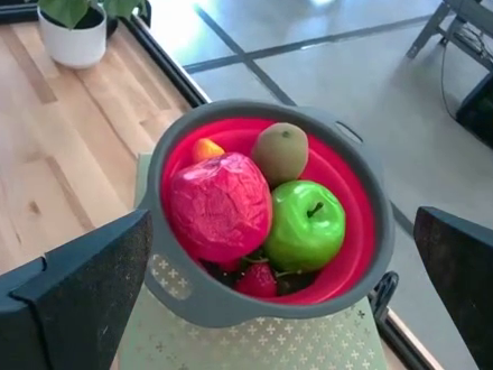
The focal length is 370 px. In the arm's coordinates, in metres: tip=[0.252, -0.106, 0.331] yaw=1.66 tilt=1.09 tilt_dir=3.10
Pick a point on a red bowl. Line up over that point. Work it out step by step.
Red bowl: pixel (366, 207)
Going straight down, the gripper lands: below the picture
Offset right in the picture ≈ 0.123 m
Offset up in the picture ≈ 0.126 m
Picture right, in the arm's axes = (cos(yaw), sin(yaw)) = (cos(1.66), sin(1.66)) = (-0.089, 0.996)
Picture up, in the arm's axes = (-sin(yaw), cos(yaw)) = (-0.996, -0.089)
Move = offset right · picture right + offset up · picture up = 0.123 · (-0.089, 0.996) + 0.126 · (-0.996, -0.089) = (-0.136, 0.111) m
Goal = tip + move = (0.252, -0.106) + (-0.136, 0.111) = (0.116, 0.005) m
Distance to move = √((-0.136)² + 0.111²) = 0.176 m
Lined up already (within 0.02 m)? 0.176 ≥ 0.02, so no
